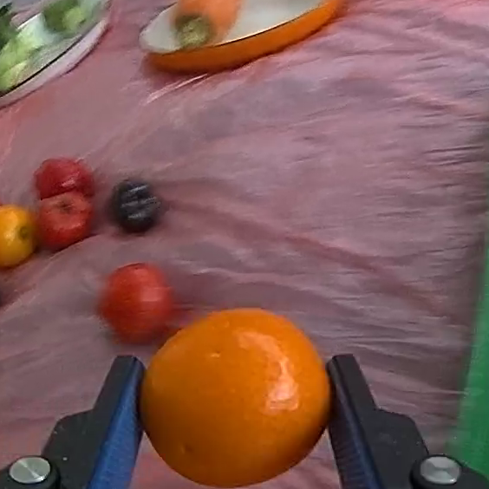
I'm curious how wide the orange seen at (237, 390) is. Answer: roughly 4.0 cm
the depth at the orange seen at (237, 390)? Answer: 10.0 cm from the camera.
